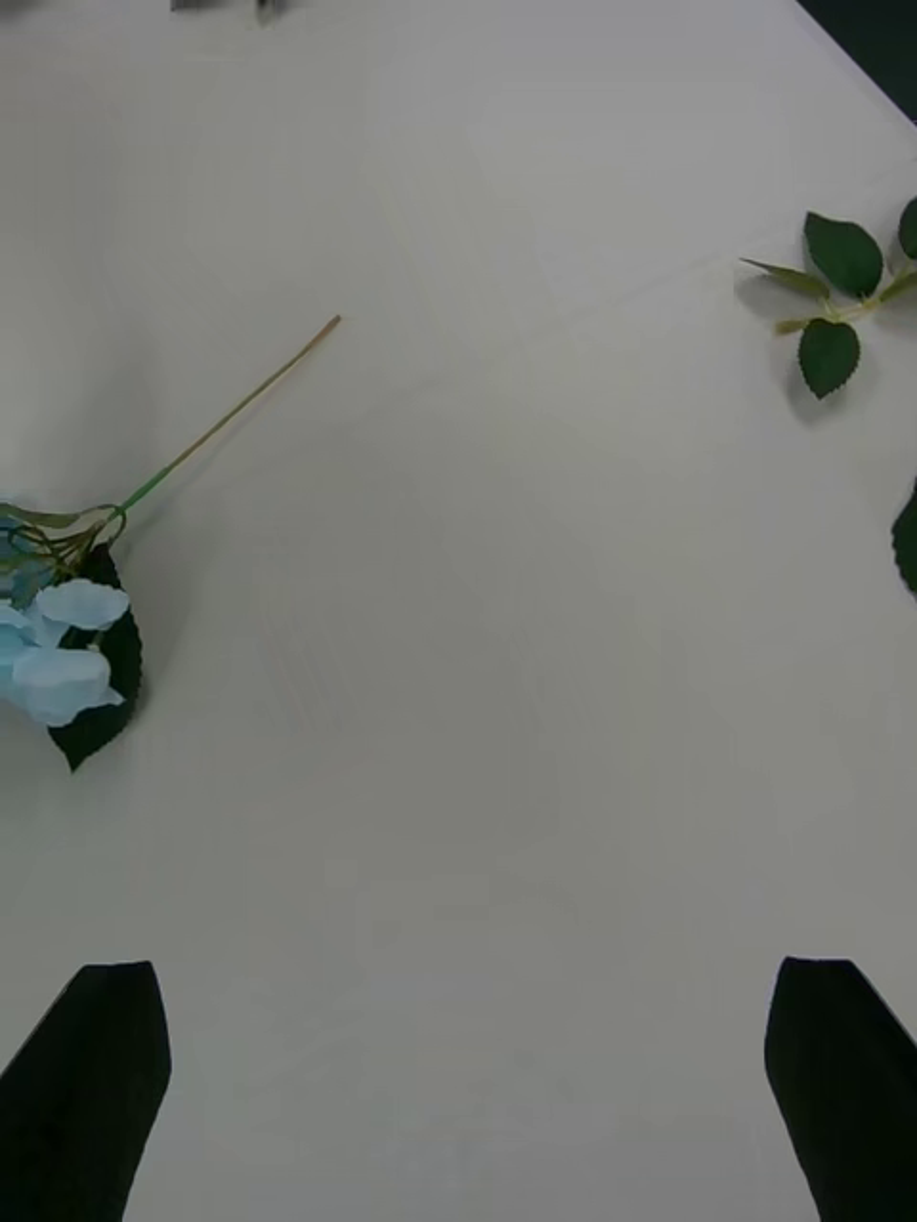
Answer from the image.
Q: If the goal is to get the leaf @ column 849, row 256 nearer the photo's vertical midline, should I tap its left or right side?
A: right
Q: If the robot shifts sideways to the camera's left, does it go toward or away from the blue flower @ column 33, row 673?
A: toward
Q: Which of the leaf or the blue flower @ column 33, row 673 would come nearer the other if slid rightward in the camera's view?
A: the blue flower
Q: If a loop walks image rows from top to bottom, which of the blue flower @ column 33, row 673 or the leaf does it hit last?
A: the blue flower
